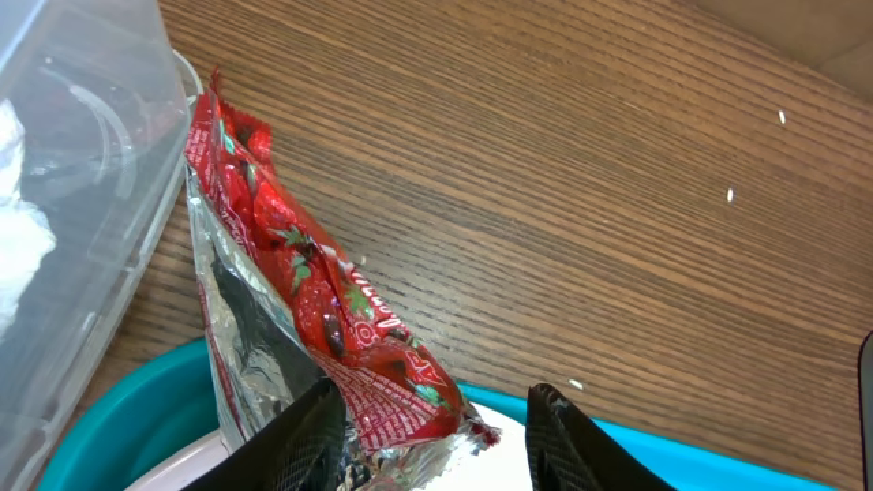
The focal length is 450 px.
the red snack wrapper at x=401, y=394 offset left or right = Left: 0.3 inches
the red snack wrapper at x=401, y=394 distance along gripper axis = 0.2 inches
